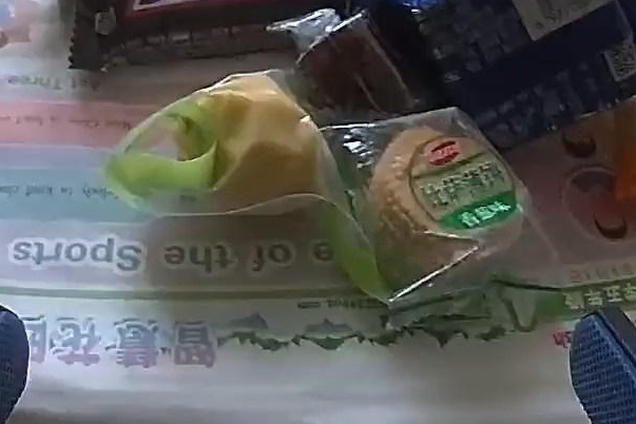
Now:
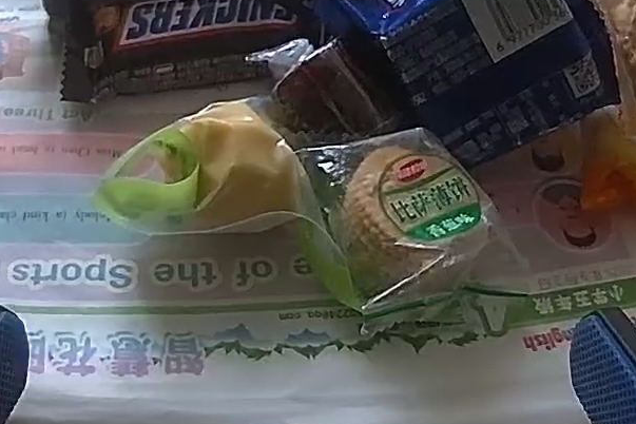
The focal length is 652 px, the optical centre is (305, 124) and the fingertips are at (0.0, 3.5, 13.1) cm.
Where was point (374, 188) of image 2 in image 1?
[403, 171]
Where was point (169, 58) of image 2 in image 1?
[185, 26]
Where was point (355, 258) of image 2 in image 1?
[381, 246]
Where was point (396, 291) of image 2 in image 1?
[425, 284]
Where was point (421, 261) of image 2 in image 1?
[453, 251]
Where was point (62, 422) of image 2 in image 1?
[65, 415]
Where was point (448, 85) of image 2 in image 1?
[483, 64]
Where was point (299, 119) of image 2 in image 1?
[323, 94]
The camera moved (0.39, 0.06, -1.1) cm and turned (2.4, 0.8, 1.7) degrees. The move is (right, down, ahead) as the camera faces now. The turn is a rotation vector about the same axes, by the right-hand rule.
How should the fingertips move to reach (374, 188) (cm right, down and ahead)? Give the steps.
Same point in image 1: (403, 171)
Lens distortion: small
Without the rotation = (403, 171) rotated by (-2.4, -0.8, -1.7) degrees = (396, 196)
Parallax in x = 396 − 374 = 22 px
Pixels from centre = 396 − 305 = 91 px
Depth = (focal length × move right − pixels from centre × move ahead) / parallax = (652 × 0.39 − 91 × (-1.1)) / 22 = (254.28 − (-100.1)) / 22 = 354.38 / 22 = 16.1 cm
Right of the camera = (x − centre x) × depth / focal length = (374 − 305) × 16.1 / 652 = 1.7 cm
Down from the camera = (y − centre y) × depth / focal length = (188 − 124) × 16.1 / 652 = 1.6 cm
Offset = (right, down, depth) − fingertips = (1.7, 1.6, 16.1) − (0.0, 3.5, 13.1) = (1.7, -1.9, 3.0) cm
If I closed now, would that point be between the fingertips? no
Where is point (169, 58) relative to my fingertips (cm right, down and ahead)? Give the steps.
Same point in image 1: (185, 26)
Lens distortion: small
Without the rotation = (185, 26) rotated by (-2.4, -0.8, -1.7) degrees = (174, 57)
Parallax in x = 174 − 169 = 5 px, too small to triangulate
Depth ≈ 19.7 cm
Right of the camera = (x − centre x) × depth / focal length = (169 − 305) × 19.7 / 652 = -4.1 cm
Down from the camera = (y − centre y) × depth / focal length = (58 − 124) × 19.7 / 652 = -2.0 cm
Offset = (right, down, depth) − fingertips = (-4.1, -2.0, 19.7) − (0.0, 3.5, 13.1) = (-4.1, -5.5, 6.6) cm
If I closed now, would that point be between the fingertips? no
